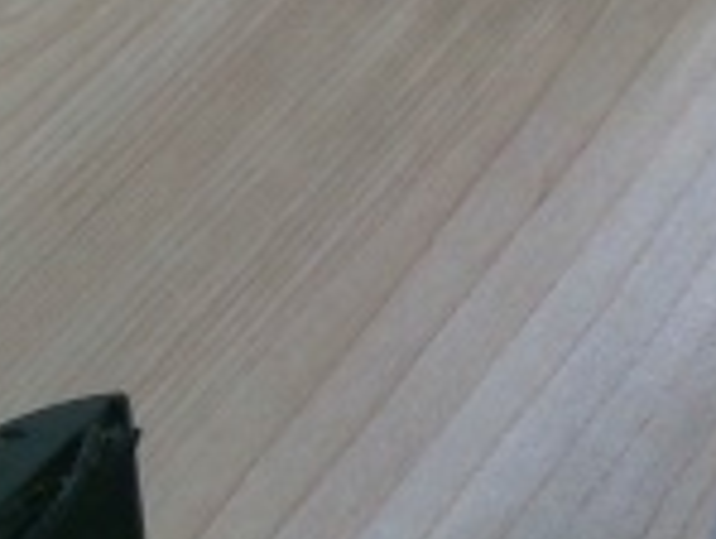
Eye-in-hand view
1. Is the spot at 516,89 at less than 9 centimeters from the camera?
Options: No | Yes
No
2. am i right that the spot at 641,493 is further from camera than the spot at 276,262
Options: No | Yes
No
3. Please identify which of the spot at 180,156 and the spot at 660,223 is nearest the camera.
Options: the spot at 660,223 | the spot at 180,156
the spot at 660,223
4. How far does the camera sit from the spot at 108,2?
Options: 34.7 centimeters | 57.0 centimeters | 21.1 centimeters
21.1 centimeters
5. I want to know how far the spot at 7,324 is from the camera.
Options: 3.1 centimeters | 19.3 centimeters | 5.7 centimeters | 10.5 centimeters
19.3 centimeters
